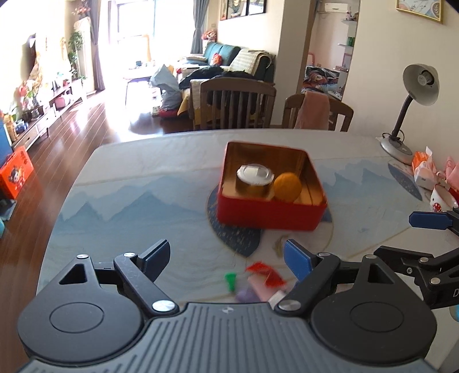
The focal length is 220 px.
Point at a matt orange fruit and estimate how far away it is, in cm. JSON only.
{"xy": [287, 186], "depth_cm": 36.8}
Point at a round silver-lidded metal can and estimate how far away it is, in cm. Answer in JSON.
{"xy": [255, 179], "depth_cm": 40.8}
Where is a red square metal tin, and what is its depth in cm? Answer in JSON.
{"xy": [270, 215], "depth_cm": 33.4}
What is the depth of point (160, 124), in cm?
240.7
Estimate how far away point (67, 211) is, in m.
0.34
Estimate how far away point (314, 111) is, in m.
1.03
